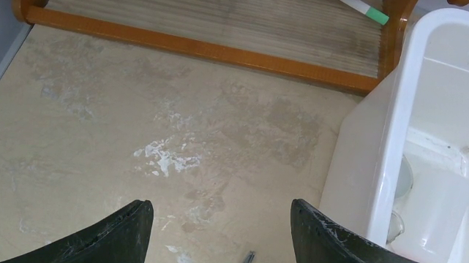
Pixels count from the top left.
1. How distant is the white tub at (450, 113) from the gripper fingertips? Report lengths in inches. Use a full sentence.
The distance from the fingertips to the white tub at (450, 113) is 13.7 in.
